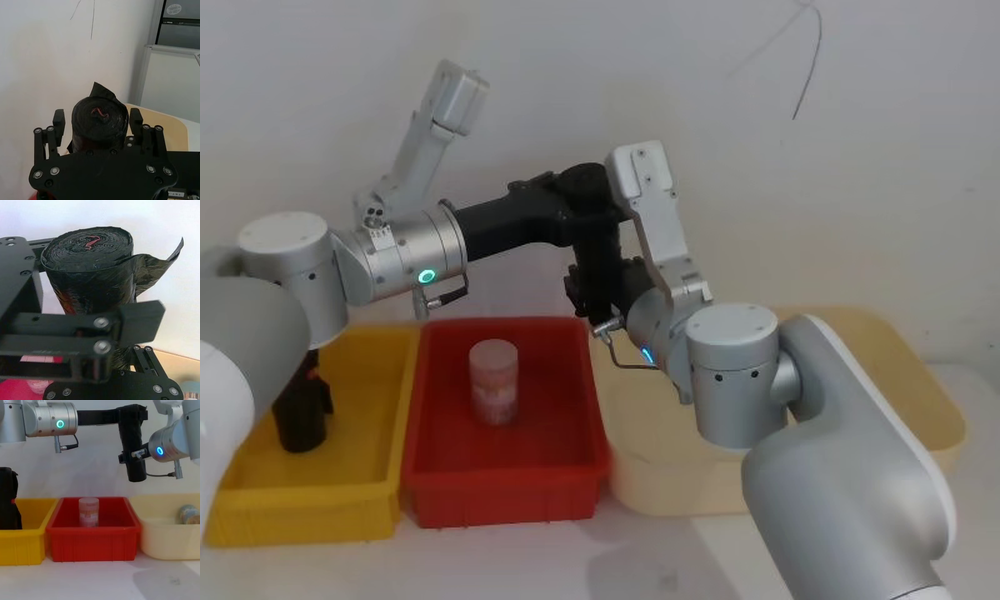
Work out how much farther the point at (94,49) lies from the camera than the point at (6,133) does. Answer in a sentence. Subtracting the depth of the point at (6,133) from that of the point at (94,49) gives 19 cm.
How far is the point at (79,98) from where the picture was taken? Answer in a sentence. The point at (79,98) has a depth from the camera of 40 cm.
I'm trying to figure out if the point at (8,9) or the point at (43,103) is closer to the camera. Which? Answer in a sentence. Of the point at (8,9) and the point at (43,103), the lower depth value goes to the point at (8,9).
From this vantage point, how far off is the point at (176,154)? Answer in a sentence. The image puts the point at (176,154) at a depth of 18 cm.
Is the point at (76,58) more than 10 cm from where the picture was taken? Yes.
